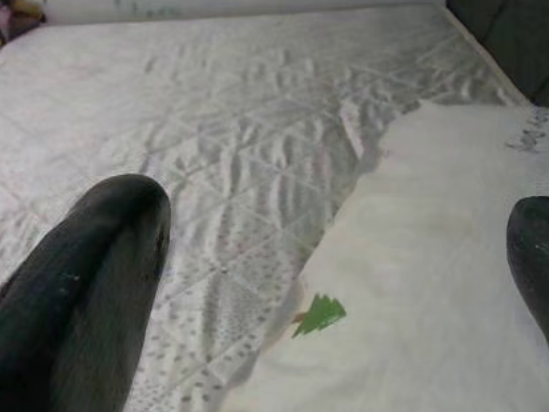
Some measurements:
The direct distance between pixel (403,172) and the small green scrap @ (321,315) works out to 177 millimetres.
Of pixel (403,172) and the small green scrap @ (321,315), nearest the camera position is the small green scrap @ (321,315).
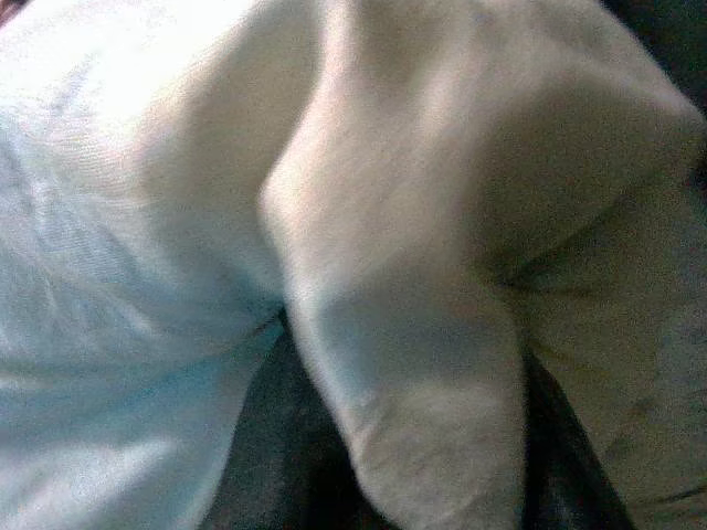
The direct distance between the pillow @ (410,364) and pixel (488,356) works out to 11 millimetres.
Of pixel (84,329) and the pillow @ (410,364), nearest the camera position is the pillow @ (410,364).
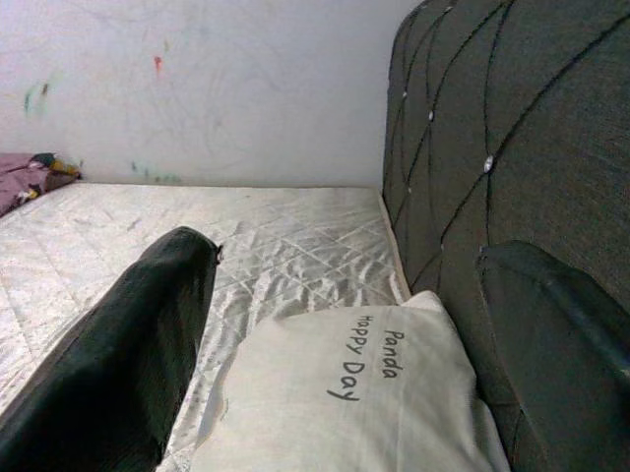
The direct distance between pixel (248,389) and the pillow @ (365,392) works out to 118 millimetres.
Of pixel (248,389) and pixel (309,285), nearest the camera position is pixel (248,389).
